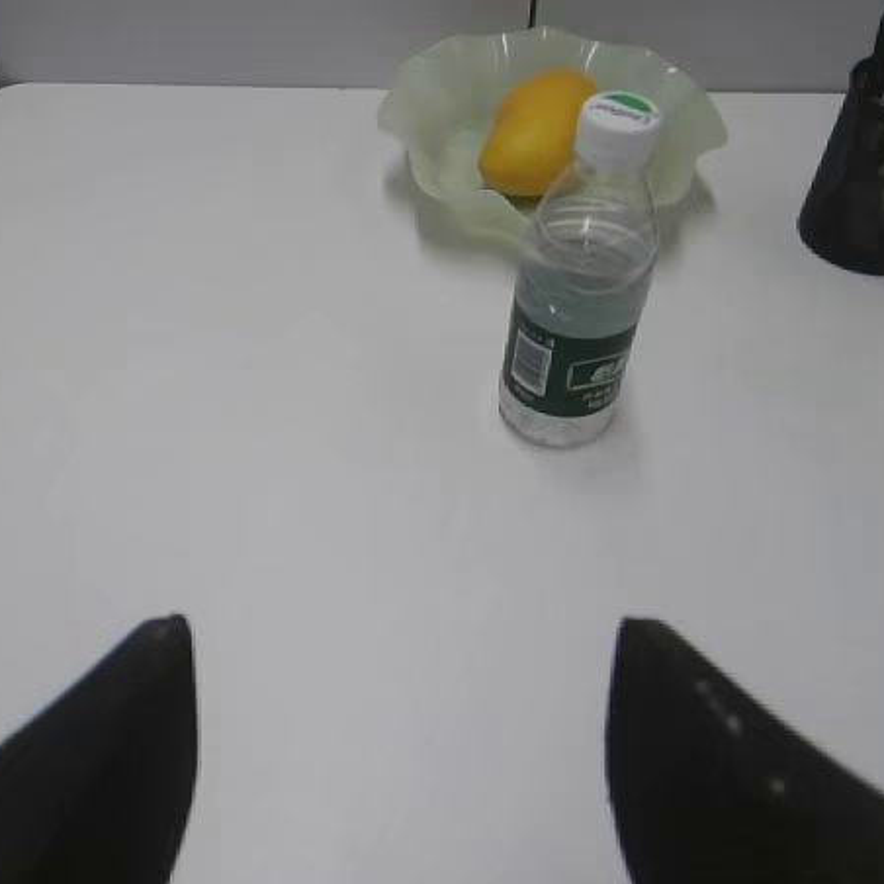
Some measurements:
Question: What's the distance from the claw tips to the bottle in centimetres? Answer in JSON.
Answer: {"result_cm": 31.3}

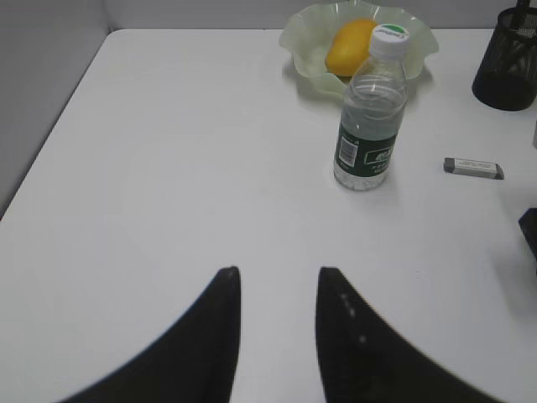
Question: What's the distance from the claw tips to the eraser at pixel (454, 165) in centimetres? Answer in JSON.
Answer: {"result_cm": 40.3}

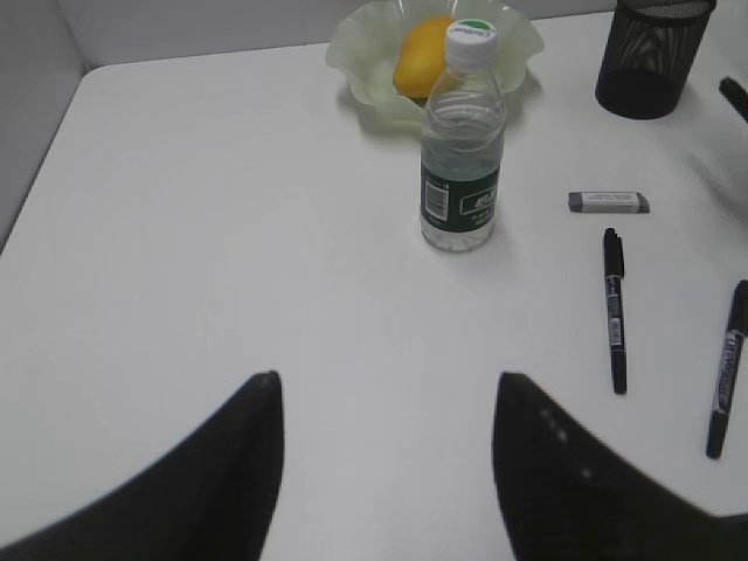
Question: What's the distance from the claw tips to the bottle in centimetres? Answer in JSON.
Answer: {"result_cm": 28.4}

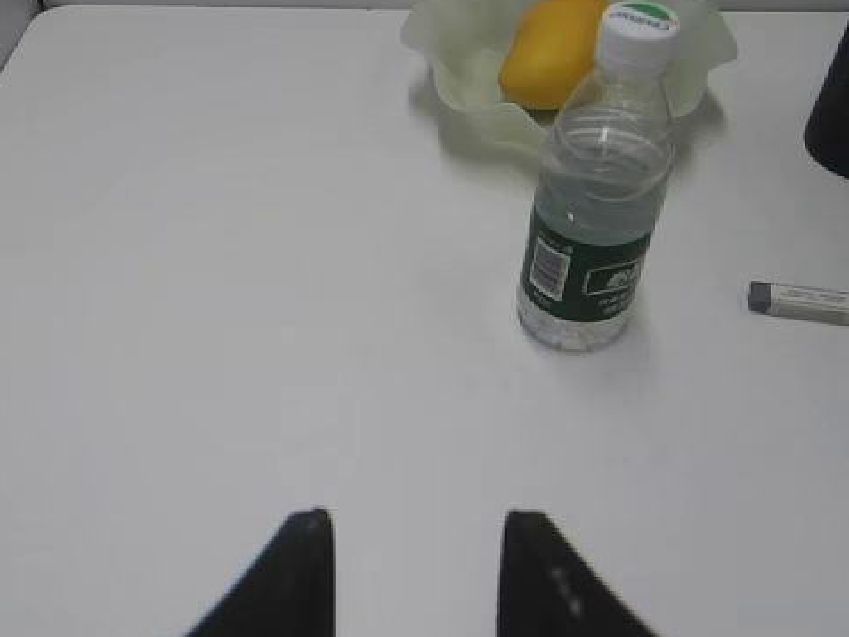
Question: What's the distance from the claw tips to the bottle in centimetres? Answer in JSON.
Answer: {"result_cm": 29.0}

